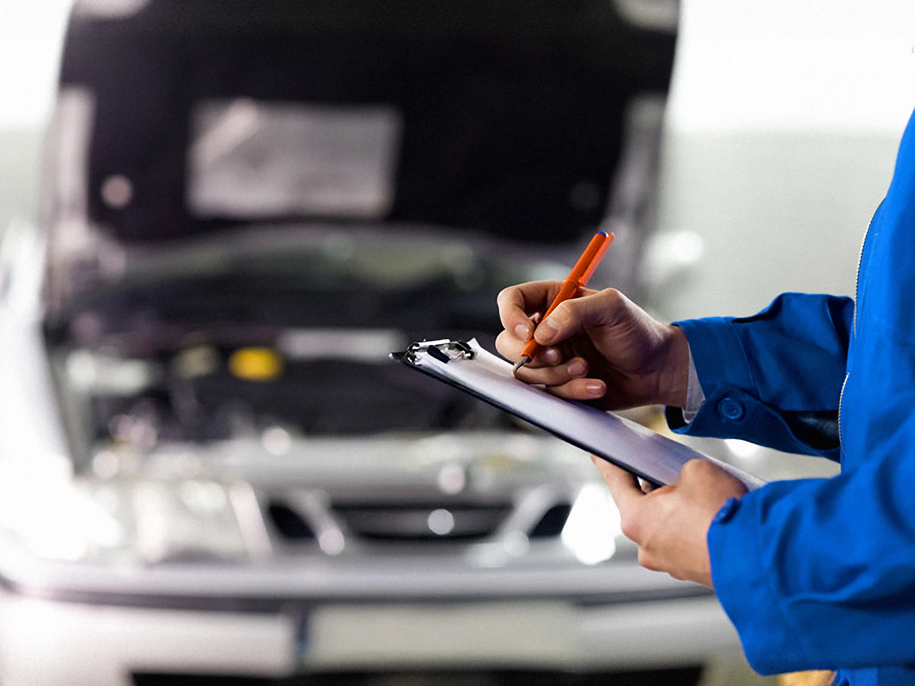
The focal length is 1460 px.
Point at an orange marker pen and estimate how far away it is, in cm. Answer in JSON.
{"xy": [573, 285], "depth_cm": 118.3}
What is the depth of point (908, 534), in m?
0.922
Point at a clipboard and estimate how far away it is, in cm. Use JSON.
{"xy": [558, 412], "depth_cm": 109.5}
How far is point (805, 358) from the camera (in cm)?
123.1
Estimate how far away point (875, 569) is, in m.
0.927
